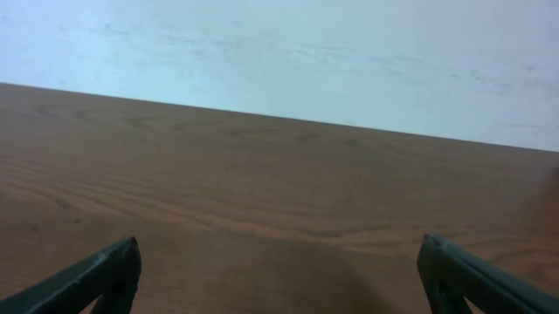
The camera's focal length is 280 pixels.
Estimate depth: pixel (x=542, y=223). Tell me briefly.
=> The range from the camera to pixel (x=542, y=223) is 38.5 cm.
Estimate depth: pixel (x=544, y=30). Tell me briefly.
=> The range from the camera to pixel (x=544, y=30) is 48.6 cm.
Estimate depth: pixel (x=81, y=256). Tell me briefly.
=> The range from the camera to pixel (x=81, y=256) is 27.9 cm.
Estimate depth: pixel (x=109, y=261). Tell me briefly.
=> The range from the camera to pixel (x=109, y=261) is 7.8 cm.
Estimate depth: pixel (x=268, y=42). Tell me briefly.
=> The range from the camera to pixel (x=268, y=42) is 54.5 cm.
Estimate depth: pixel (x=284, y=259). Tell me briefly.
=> The range from the camera to pixel (x=284, y=259) is 29.8 cm.
